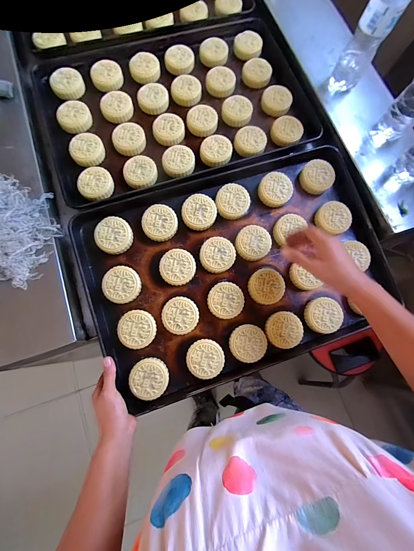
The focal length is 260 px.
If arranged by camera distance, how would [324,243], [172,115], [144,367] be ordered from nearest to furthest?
[324,243] → [144,367] → [172,115]

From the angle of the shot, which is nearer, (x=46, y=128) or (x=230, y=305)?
(x=230, y=305)

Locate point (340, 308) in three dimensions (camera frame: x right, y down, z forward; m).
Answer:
(0.270, 0.067, 0.520)

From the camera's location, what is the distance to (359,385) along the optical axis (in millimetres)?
1273

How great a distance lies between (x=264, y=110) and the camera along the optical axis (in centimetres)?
62.9

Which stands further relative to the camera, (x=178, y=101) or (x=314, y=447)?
(x=178, y=101)

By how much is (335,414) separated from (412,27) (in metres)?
1.75

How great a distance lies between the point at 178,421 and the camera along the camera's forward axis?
122.3cm

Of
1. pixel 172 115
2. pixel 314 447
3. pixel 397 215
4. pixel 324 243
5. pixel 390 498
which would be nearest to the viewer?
pixel 390 498

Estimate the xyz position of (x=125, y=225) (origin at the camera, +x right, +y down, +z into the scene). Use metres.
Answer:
(-0.161, -0.099, 0.511)

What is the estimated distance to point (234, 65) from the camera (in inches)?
25.35

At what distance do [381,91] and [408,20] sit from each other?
3.015ft

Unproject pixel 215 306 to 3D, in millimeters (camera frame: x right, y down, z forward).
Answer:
(17, 61, 503)

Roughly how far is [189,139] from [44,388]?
1452 mm

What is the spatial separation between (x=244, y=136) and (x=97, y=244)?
40.0cm

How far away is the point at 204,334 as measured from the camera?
1.693 ft

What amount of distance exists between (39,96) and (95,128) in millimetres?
156

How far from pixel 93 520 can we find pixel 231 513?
0.748 ft

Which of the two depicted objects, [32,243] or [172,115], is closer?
[32,243]

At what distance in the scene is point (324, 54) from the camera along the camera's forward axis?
0.63 m

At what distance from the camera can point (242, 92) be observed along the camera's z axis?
2.150 feet

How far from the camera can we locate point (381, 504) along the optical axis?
0.643 ft

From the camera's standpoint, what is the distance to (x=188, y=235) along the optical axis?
1.792 feet
